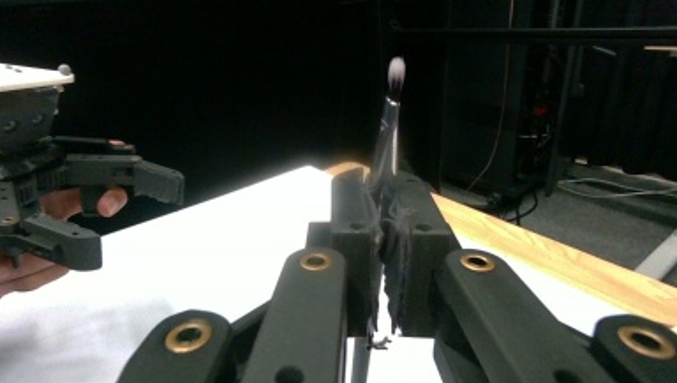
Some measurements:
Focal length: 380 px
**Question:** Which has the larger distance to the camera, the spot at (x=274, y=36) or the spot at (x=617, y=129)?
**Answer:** the spot at (x=617, y=129)

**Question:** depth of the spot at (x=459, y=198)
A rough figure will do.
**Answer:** 166 centimetres

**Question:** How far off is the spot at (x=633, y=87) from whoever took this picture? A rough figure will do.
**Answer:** 175 centimetres

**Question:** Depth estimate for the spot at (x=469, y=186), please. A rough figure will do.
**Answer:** 166 centimetres

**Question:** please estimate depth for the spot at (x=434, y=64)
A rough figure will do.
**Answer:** 146 centimetres

